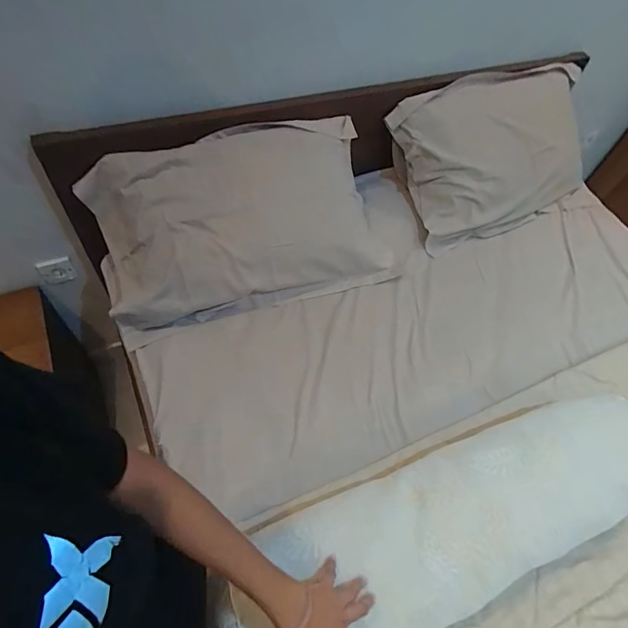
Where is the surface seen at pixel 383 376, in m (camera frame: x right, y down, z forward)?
(0.166, 0.149, 1.014)

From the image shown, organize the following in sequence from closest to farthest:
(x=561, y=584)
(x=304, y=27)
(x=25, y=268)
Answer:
(x=304, y=27)
(x=561, y=584)
(x=25, y=268)

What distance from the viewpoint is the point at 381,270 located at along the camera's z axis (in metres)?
1.133

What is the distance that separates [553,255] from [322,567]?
0.985m

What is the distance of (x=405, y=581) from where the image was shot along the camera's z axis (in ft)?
2.130

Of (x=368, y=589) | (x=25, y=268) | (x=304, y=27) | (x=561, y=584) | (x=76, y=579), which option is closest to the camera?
(x=76, y=579)

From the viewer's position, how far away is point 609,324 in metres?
1.245

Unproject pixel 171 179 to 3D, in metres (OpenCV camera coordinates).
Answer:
(-0.312, -0.294, 0.925)

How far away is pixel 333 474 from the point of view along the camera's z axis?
871mm

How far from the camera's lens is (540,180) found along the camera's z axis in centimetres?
123.7

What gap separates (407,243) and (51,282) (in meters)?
1.000

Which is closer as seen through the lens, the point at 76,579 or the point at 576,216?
the point at 76,579

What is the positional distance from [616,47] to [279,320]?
130.7cm

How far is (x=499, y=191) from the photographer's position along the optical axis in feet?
3.926

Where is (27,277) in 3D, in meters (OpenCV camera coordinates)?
(-0.789, -0.101, 1.164)

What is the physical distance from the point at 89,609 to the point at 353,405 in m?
0.725

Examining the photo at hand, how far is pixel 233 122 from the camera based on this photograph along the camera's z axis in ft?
3.196

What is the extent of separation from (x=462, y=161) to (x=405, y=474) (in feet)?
2.718

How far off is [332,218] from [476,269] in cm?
44.5

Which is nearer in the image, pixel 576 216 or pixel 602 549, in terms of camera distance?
pixel 602 549

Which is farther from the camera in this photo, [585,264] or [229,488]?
[585,264]

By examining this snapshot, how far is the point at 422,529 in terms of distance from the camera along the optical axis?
69.4 cm

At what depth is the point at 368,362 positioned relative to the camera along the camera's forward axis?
1.020 meters
